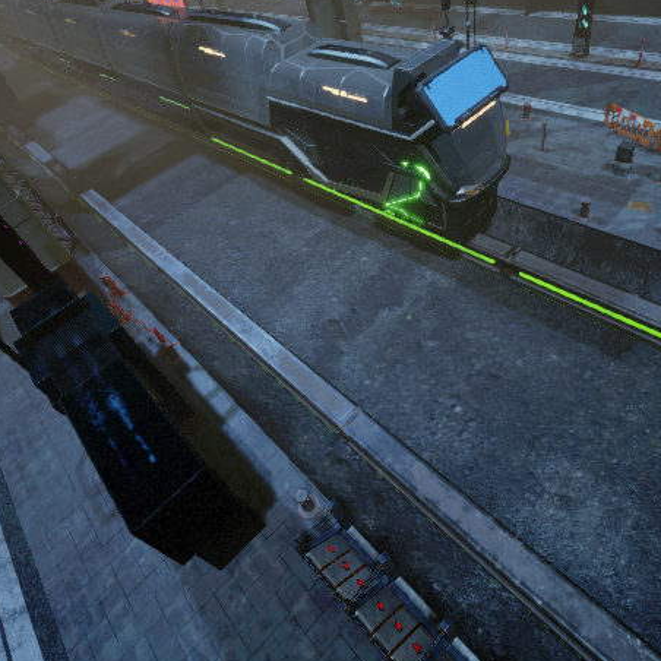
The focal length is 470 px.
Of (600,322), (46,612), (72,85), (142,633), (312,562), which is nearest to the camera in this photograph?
(312,562)

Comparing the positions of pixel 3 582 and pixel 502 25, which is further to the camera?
pixel 502 25

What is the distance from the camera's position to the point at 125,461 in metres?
6.80

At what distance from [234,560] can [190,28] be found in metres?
19.7

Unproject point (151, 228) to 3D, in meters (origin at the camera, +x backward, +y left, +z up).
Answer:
(-19.67, 7.54, 4.39)

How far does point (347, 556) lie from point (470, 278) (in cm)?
857

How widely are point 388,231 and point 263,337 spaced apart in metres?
6.00

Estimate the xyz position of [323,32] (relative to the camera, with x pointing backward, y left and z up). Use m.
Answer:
(-17.04, 0.25, 11.57)

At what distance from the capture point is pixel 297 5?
3337 cm

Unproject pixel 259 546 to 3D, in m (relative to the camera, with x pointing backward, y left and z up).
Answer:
(-9.49, 1.34, -4.06)

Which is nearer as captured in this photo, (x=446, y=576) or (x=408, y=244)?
(x=446, y=576)

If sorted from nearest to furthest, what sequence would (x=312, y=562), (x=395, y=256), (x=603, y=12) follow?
(x=312, y=562) → (x=395, y=256) → (x=603, y=12)

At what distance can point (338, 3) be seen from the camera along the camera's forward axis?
17.0m

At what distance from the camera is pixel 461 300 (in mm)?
13438

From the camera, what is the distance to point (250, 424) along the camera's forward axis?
11216 mm

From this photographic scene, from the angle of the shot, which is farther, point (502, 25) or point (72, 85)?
point (72, 85)

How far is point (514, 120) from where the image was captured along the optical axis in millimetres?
16788

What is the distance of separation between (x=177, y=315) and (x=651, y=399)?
13.3m

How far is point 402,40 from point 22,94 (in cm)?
3194

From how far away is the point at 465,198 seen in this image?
38.9 ft

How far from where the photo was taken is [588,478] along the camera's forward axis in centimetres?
980

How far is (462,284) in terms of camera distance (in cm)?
1380

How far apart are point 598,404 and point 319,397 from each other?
6440 mm
